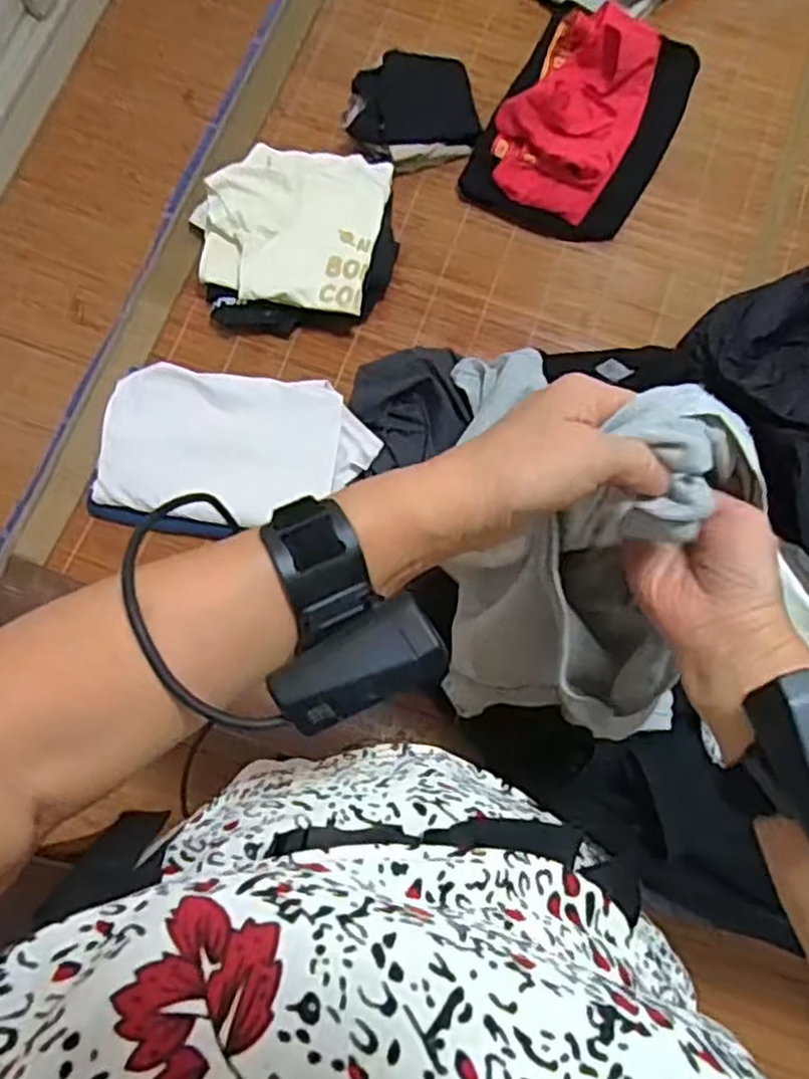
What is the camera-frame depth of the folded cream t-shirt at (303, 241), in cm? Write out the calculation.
Edges: (189, 217), (377, 240)
Physical size across the view ≈ 23.5 cm
Size in the image = sqrt((377 - 189)^2 + (240 - 217)^2) = 189 px
Focal length ≈ 750 px
Depth = focal length * physical size / size in the image = 750 * 23.5 / 189 = 93.3 cm
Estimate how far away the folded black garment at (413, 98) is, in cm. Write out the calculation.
Edges: (345, 127), (481, 127)
Physical size across the view ≈ 18.3 cm
Size in the image = 481 - 345 = 136 px
Depth = focal length * physical size / size in the image = 750 * 18.3 / 136 = 100.9 cm
